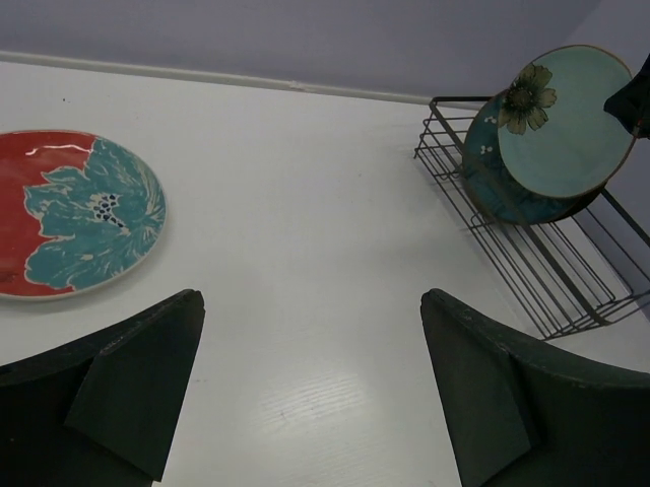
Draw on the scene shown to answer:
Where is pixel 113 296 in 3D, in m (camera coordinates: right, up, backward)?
(-0.214, -0.048, -0.393)

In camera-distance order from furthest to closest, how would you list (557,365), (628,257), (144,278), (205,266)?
(628,257) → (205,266) → (144,278) → (557,365)

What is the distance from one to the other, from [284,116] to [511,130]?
13.56 inches

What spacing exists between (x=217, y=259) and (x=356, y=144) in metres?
0.326

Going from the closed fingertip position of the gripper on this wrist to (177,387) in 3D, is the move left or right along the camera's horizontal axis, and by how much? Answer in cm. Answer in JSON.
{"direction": "left", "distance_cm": 4.1}

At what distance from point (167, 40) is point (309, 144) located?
25.6 cm

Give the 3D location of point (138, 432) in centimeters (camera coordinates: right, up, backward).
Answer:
(-4.7, -4.6, -9.7)

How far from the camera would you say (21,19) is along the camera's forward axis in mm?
503

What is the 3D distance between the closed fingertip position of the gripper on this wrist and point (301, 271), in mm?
339

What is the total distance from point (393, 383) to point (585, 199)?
388 millimetres

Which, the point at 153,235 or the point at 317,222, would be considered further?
the point at 317,222

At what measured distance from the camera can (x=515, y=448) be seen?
0.248 feet

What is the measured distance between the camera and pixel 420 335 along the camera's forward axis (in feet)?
1.629

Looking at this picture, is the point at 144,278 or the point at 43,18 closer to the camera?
the point at 144,278

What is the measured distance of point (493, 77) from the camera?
0.853 m

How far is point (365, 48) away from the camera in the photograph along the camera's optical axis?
0.693 metres

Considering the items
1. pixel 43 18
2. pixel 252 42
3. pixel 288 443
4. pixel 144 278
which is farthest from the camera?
pixel 252 42

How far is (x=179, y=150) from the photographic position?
20.54 inches

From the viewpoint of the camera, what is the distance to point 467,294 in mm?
562

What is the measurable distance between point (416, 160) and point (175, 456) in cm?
56.4

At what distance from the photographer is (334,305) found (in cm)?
47.7

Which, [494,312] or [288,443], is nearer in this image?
[288,443]

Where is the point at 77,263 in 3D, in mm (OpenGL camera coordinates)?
(-246, -14, -387)

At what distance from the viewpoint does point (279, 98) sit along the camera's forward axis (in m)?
0.655

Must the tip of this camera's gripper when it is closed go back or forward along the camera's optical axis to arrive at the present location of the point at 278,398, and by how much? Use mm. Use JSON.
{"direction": "forward", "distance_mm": 247}

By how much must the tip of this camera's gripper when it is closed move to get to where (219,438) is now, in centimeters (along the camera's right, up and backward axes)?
(-9.3, -15.6, -20.9)

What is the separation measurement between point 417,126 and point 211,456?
645mm
